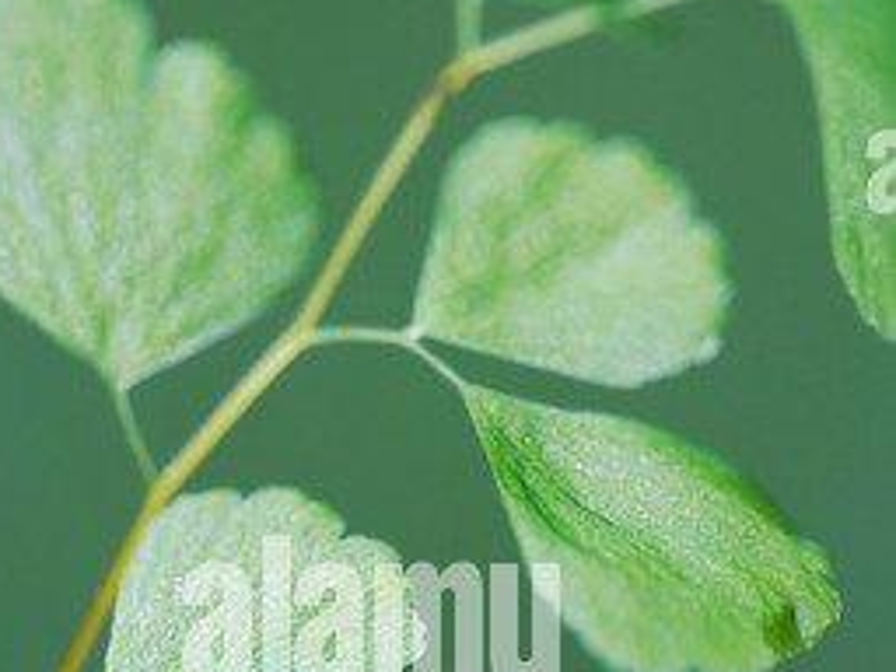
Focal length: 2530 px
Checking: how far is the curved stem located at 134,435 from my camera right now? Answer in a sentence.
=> I'd say 6.4 cm.
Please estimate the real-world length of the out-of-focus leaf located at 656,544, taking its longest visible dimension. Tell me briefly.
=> About 1.0 cm, I think.
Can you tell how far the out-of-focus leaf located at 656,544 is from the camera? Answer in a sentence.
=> I'd estimate 6.1 cm.
